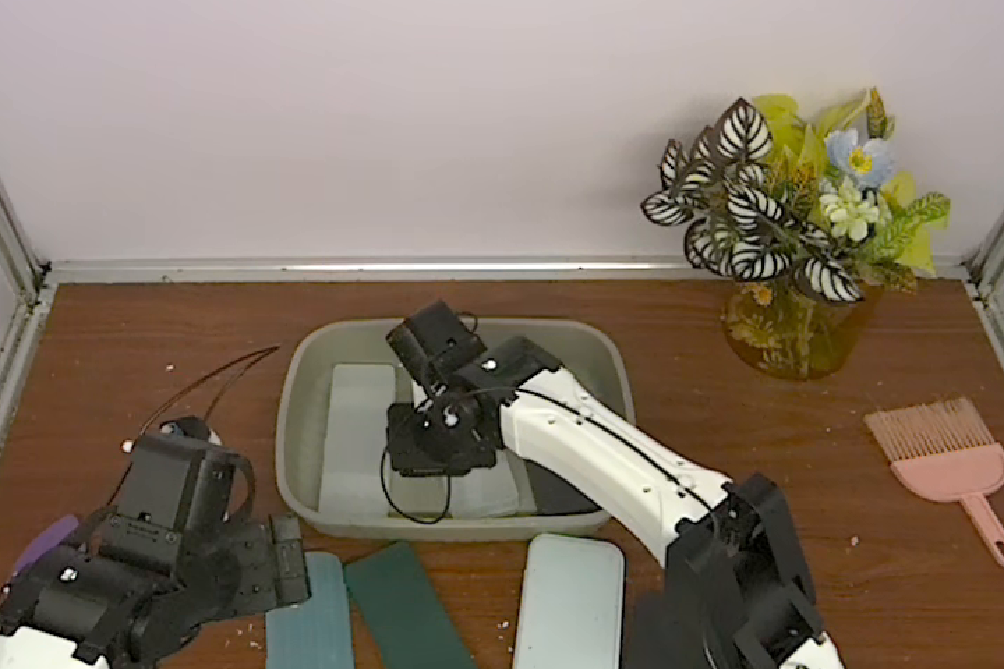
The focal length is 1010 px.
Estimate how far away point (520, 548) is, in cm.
98.0
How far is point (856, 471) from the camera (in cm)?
106.4
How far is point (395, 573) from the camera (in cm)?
96.2
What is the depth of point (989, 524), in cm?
100.3
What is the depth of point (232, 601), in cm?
70.7
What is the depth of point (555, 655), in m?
0.90
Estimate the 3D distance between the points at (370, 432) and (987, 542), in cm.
62.4
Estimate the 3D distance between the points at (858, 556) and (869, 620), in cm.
6.3
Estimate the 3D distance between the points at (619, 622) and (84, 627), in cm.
52.8
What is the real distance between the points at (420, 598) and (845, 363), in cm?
56.0
